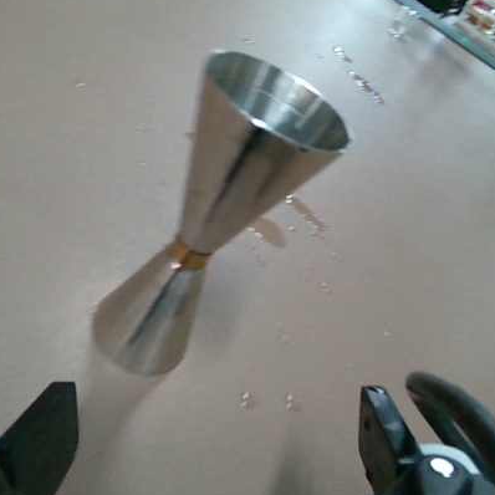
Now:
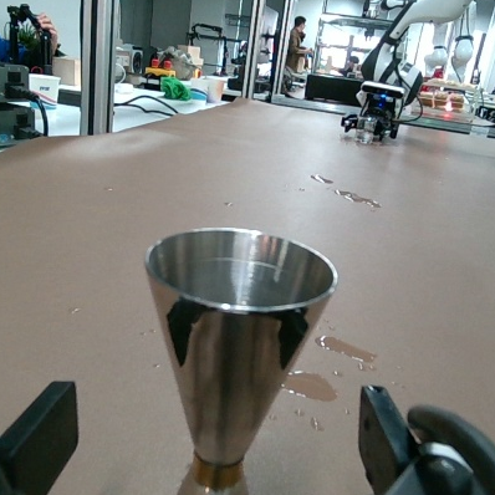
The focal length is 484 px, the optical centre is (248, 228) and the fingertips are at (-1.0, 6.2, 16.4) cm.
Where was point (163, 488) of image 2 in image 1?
[127, 257]
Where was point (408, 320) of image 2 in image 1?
[366, 211]
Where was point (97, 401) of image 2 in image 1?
[84, 172]
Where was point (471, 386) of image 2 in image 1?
[393, 281]
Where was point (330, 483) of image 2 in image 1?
[258, 304]
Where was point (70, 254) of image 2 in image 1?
[83, 27]
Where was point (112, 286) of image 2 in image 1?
[118, 76]
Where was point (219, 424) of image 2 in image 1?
[207, 219]
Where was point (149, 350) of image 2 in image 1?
[139, 147]
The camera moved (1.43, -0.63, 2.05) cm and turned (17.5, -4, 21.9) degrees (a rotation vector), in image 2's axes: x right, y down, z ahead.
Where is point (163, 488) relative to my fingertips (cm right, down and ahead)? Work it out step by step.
Match in image 1: (127, 257)
Lens distortion: small
Corrected for the turn = (127, 257) rotated by (-17.5, 4, -21.9) degrees = (204, 449)
Parallax in x = 204 − 163 = 41 px
Pixels from centre = 204 − 248 = -44 px
Depth = (focal length × move right − pixels from centre × move ahead) ÷ parallax = (484 × 1.43 − (-44) × 2.05) ÷ 41 = (692.12 − (-90.2)) ÷ 41 = 782.32 ÷ 41 = 19.1 cm
Right of the camera = (x − centre x) × depth ÷ focal length = (163 − 248) × 19.1 ÷ 484 = -3.4 cm
Down from the camera = (y − centre y) × depth ÷ focal length = (488 − 228) × 19.1 ÷ 484 = 10.3 cm
From the fingertips = (right, down, depth) − fingertips = (-3.4, 10.3, 19.1) − (-1.0, 6.2, 16.4) = (-2.4, 4.1, 2.7) cm
If I closed now, would that point be between the fingertips? no
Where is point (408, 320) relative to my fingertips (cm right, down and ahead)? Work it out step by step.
Match in image 1: (366, 211)
Lens distortion: small
Corrected for the turn = (366, 211) rotated by (-17.5, 4, -21.9) degrees = (418, 307)
Parallax in y = 307 − 320 = -13 px
Pixels from centre = 307 − 228 = 79 px
Depth = (focal length × move down − pixels from centre × move ahead) ÷ parallax = (484 × (-0.63) − 79 × 2.05) ÷ (-13) = (-304.92 − 161.95) ÷ (-13) = -466.87 ÷ (-13) = 35.9 cm
Right of the camera = (x − centre x) × depth ÷ focal length = (408 − 248) × 35.9 ÷ 484 = 11.9 cm
Down from the camera = (y − centre y) × depth ÷ focal length = (320 − 228) × 35.9 ÷ 484 = 6.8 cm
From the fingertips = (right, down, depth) − fingertips = (11.9, 6.8, 35.9) − (-1.0, 6.2, 16.4) = (12.9, 0.6, 19.5) cm
If I closed now, would that point be between the fingertips? no
